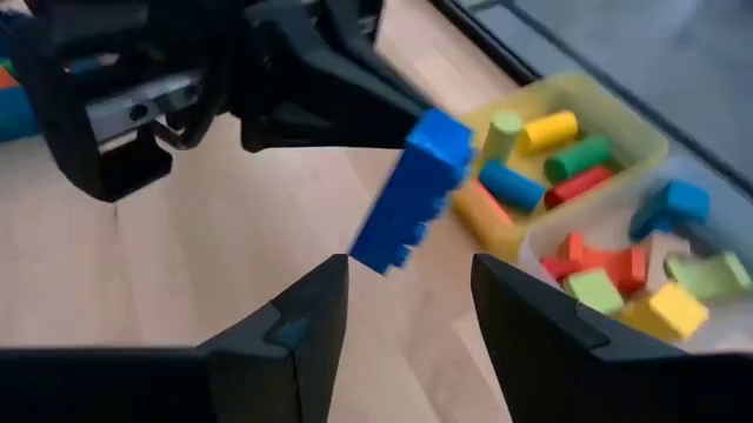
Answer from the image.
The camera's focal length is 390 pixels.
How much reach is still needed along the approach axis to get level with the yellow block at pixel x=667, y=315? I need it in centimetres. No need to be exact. 13 centimetres
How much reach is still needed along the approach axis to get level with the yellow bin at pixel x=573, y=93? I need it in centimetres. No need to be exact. 33 centimetres
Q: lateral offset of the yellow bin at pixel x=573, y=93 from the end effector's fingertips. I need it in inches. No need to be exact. right by 8 inches
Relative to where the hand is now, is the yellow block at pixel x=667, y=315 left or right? right
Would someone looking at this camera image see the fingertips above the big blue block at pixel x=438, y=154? no
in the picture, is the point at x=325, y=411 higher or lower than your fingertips lower
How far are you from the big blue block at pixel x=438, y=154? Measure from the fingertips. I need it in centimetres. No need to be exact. 4 centimetres
